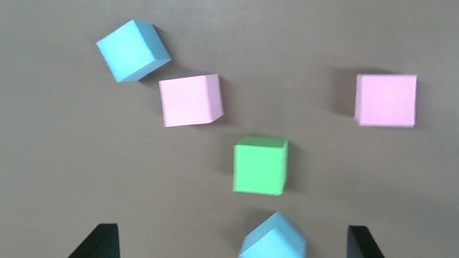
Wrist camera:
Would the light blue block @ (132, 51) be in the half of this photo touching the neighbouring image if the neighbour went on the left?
Yes
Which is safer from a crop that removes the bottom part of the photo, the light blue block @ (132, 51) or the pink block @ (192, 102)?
The light blue block
